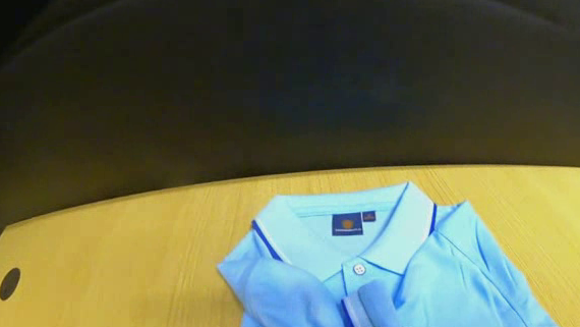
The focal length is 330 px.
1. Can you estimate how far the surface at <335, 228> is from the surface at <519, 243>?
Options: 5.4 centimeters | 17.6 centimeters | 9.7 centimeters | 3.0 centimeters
17.6 centimeters
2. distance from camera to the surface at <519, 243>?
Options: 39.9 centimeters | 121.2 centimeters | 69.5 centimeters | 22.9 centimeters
22.9 centimeters
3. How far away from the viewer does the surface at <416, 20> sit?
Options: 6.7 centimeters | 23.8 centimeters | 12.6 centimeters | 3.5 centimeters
23.8 centimeters
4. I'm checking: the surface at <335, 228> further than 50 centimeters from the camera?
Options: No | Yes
No
